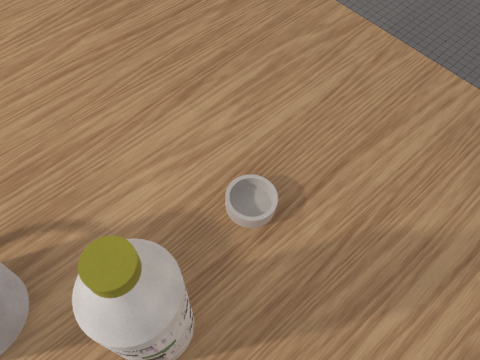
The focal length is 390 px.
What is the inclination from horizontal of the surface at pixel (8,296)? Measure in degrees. 88
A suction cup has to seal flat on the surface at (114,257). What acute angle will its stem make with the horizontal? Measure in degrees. 90
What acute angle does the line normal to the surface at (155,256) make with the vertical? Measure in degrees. 57
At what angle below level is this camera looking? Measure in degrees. 59
